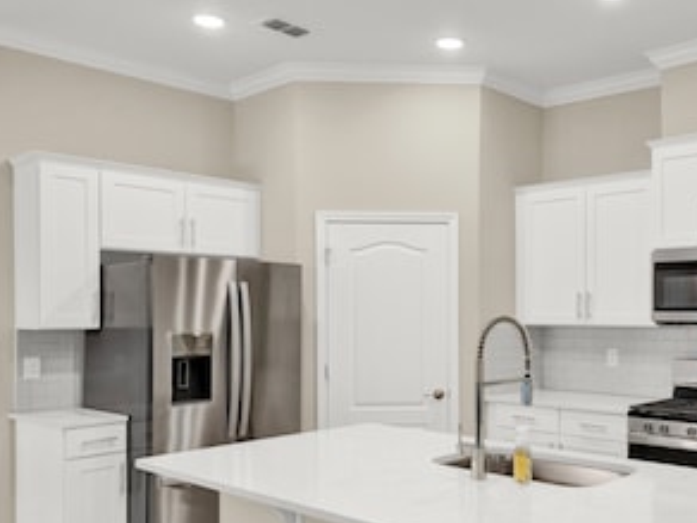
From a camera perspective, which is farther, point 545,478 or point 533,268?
point 533,268

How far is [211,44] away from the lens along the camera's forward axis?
15.9 feet

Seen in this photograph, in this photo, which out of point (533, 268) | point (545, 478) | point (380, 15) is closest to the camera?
point (545, 478)

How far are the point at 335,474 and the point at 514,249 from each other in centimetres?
289

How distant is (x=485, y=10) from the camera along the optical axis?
13.4 feet

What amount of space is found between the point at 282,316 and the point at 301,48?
156cm

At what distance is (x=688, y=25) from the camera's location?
4021 mm

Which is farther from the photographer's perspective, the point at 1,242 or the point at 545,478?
the point at 1,242

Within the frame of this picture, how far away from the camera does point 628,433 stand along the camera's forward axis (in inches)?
159

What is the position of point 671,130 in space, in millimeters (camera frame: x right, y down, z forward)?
(1840, -755, 4333)

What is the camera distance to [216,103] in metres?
5.63

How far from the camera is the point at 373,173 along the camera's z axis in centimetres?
507

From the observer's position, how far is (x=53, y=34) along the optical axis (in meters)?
4.79

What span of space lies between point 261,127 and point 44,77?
124cm

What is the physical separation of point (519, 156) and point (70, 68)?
2734 millimetres

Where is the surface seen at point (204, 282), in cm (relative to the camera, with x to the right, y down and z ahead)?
(-74, 13, 448)

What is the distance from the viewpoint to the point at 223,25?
14.9 feet

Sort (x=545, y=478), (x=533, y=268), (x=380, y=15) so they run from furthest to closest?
(x=533, y=268) → (x=380, y=15) → (x=545, y=478)

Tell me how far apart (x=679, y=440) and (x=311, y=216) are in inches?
101

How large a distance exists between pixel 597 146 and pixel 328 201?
182cm

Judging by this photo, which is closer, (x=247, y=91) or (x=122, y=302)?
(x=122, y=302)

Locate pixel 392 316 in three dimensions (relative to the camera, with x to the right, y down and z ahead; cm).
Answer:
(29, 35, 498)

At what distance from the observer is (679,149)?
13.5 feet
